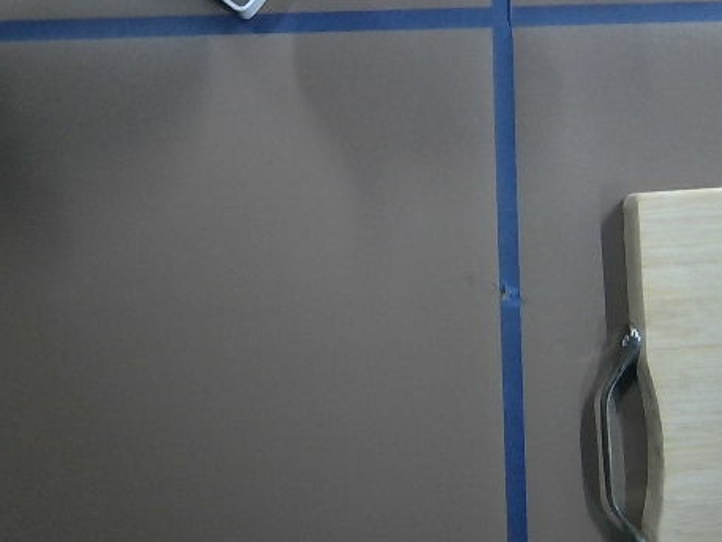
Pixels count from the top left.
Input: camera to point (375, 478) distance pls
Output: 352 millimetres
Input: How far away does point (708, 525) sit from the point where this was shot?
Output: 339 millimetres
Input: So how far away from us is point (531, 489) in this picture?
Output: 353 millimetres
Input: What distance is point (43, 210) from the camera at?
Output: 346 millimetres
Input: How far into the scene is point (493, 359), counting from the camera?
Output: 351 millimetres
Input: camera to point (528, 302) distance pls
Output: 351 millimetres
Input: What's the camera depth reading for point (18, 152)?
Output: 345 millimetres
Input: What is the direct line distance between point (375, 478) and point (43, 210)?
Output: 200 millimetres
